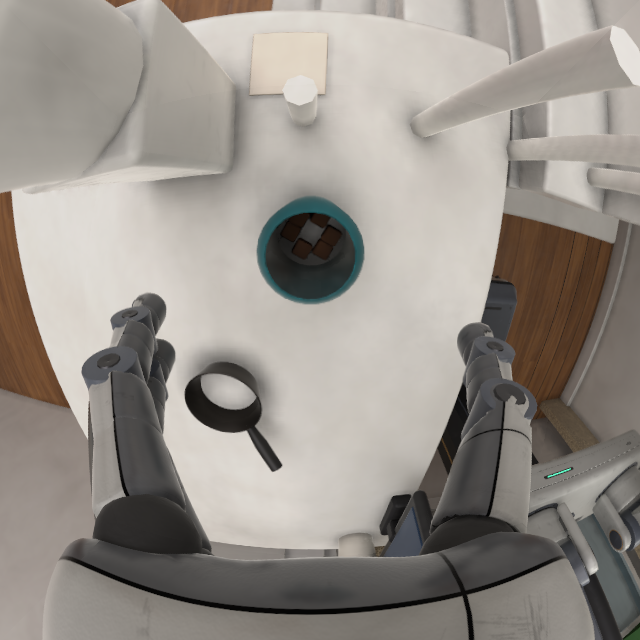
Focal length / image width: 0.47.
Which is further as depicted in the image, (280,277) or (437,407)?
(437,407)

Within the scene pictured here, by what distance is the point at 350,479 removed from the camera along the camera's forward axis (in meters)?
0.565

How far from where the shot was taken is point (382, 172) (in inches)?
12.69

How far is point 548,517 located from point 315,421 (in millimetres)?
472

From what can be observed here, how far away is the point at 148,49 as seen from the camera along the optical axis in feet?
0.327

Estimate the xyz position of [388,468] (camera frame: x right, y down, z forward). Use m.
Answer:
(0.140, 0.304, 0.553)

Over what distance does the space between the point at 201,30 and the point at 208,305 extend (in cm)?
37.9

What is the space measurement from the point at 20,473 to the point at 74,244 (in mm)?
1815

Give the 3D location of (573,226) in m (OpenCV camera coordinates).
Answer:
(1.083, -0.400, 0.915)

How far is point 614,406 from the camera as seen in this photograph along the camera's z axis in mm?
1090

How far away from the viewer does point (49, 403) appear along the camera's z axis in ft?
4.979

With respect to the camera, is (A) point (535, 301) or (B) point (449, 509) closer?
(B) point (449, 509)

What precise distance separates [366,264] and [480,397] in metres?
0.309

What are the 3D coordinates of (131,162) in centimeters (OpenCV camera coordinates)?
(-10.6, -8.9, 12.9)

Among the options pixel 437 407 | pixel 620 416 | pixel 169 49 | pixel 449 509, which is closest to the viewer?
pixel 449 509

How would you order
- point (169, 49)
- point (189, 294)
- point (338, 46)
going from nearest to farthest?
point (169, 49) → point (338, 46) → point (189, 294)

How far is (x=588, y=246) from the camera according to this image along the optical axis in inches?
44.29

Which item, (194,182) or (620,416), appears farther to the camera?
(620,416)

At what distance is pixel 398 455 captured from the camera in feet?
1.755

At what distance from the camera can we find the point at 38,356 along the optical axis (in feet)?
4.411

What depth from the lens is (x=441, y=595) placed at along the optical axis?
0.84 inches

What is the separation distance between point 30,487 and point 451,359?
6.741ft

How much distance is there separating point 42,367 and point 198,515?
1.708 m
